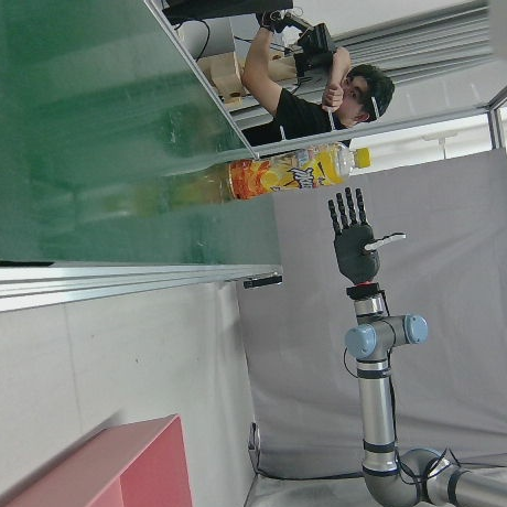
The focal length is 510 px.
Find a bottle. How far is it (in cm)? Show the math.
Pixel: (316, 165)
Endpoints: (296, 150), (303, 188)
Apparent size = √((303 − 296)² + (188 − 150)²) = 39 px
Actual size ≈ 6.2 cm
Distance = focal length × actual size ÷ apparent size = 510 × 6.2 ÷ 39 = 81.1 cm
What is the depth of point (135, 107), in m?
0.402
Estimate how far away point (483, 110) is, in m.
1.630
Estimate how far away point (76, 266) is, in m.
0.270
